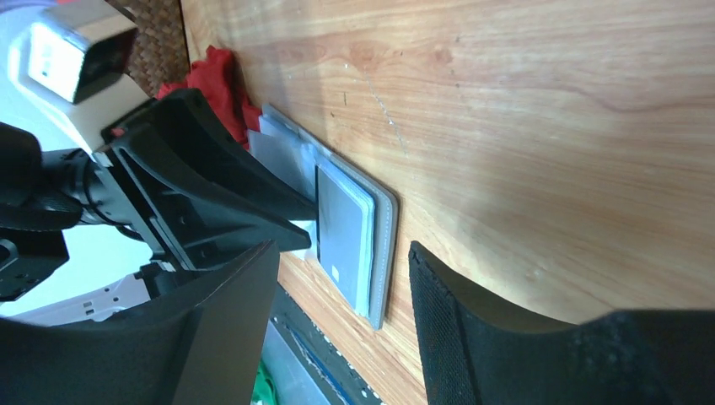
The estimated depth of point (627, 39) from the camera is 8.3 centimetres.
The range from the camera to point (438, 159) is 14.7 centimetres.
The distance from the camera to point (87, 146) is 19.6 centimetres.
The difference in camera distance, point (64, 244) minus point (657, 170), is 18.6 centimetres.
